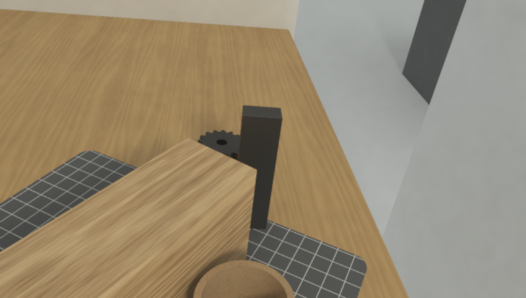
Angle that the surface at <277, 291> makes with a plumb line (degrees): 1°
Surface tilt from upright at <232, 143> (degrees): 90°
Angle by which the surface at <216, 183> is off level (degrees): 0°
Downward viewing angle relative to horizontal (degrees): 33°
